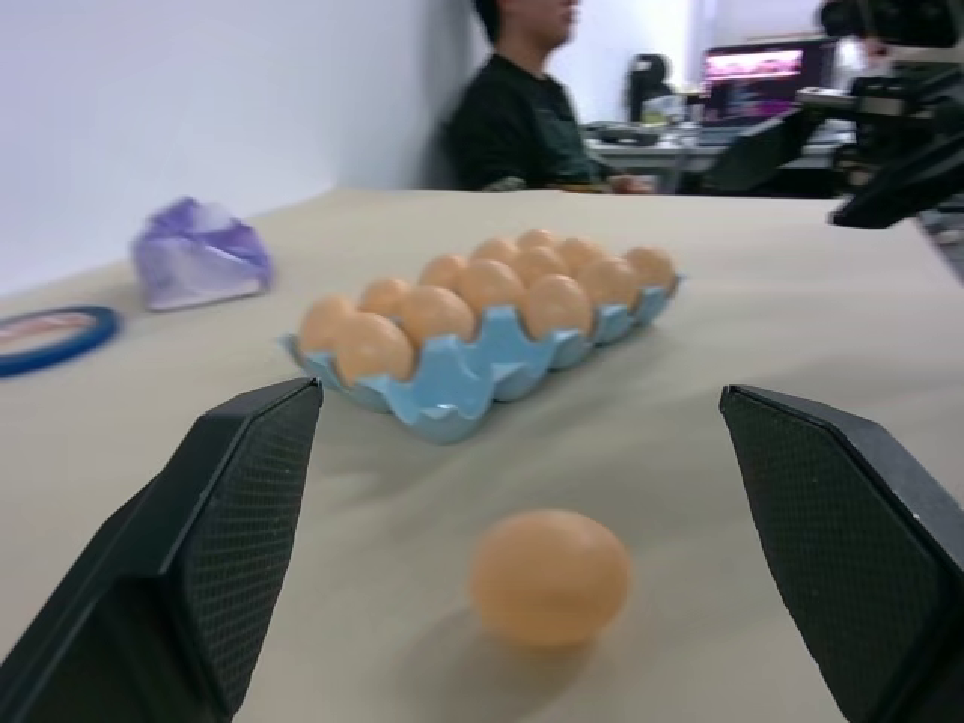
Q: Test: the tan egg @ 372,347 width greater than 19 mm? Write 1 for yes and 0 for no.
A: 1
Q: I want to know how far the tan egg @ 372,347 is from the camera. (Unit: millimetres)
A: 291
